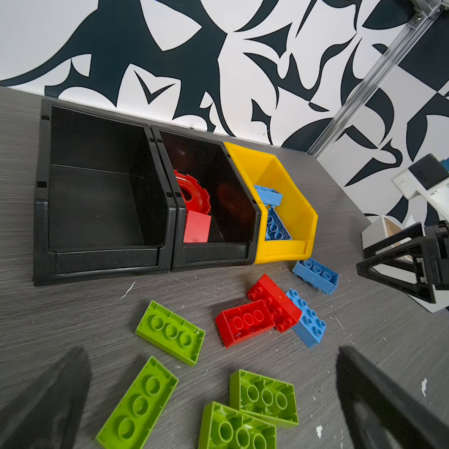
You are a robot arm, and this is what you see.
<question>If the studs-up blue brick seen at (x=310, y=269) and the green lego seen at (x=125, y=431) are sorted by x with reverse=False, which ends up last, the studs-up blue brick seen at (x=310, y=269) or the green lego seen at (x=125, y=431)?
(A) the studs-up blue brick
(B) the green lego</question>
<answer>A</answer>
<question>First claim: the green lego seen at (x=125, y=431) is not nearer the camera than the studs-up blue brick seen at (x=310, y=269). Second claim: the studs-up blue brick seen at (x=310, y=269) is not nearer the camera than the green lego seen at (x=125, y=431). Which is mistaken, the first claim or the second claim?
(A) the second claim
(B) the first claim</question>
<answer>B</answer>
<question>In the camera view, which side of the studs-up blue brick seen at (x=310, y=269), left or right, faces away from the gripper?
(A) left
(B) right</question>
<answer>B</answer>
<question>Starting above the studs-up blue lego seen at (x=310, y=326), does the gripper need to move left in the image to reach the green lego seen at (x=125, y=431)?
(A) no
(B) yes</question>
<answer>B</answer>
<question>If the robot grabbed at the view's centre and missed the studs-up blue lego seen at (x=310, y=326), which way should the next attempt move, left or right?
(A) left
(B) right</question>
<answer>B</answer>
